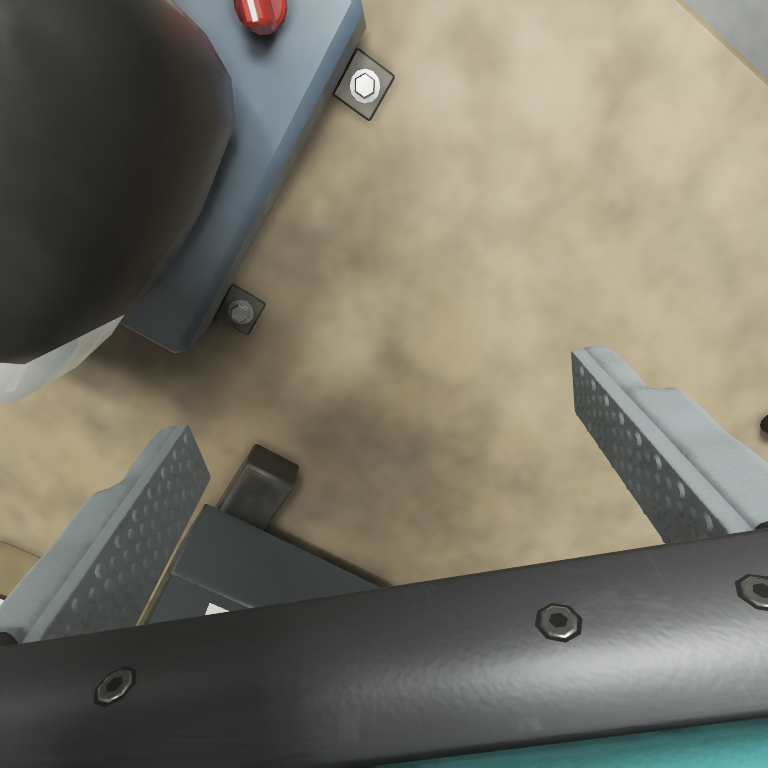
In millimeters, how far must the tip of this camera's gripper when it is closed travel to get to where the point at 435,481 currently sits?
279

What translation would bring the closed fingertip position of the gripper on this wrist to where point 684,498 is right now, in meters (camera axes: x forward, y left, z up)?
(-0.063, -0.053, -0.010)

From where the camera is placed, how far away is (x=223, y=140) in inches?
8.86

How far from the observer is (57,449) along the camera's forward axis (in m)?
0.410

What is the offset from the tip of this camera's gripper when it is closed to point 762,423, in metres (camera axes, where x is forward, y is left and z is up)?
(0.238, -0.285, -0.020)

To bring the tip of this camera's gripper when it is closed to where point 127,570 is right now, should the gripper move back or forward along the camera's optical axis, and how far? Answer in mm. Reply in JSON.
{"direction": "back", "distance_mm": 39}

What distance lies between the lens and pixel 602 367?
0.425 feet

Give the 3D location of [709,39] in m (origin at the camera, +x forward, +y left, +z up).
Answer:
(0.289, -0.181, 0.192)

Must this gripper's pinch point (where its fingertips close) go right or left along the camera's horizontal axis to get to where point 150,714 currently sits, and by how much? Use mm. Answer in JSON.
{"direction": "left", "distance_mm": 24}

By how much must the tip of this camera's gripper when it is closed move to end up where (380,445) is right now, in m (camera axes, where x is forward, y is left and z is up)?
(0.253, 0.002, -0.038)

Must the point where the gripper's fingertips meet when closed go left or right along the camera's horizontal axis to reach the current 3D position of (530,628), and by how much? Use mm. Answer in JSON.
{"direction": "right", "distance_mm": 17}

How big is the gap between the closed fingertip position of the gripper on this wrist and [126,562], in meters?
0.074

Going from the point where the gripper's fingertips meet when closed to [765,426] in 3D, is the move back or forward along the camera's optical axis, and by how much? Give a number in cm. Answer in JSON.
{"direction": "forward", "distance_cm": 23.5}

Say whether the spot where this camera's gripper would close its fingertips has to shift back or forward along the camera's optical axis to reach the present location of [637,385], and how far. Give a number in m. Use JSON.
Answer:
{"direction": "back", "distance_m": 0.034}

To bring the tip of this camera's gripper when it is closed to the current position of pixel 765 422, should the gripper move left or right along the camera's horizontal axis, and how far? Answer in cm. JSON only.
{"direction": "right", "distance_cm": 28.6}

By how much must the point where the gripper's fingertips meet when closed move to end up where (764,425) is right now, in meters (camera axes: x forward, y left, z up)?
(0.236, -0.286, -0.021)

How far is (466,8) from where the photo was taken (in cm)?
28.4
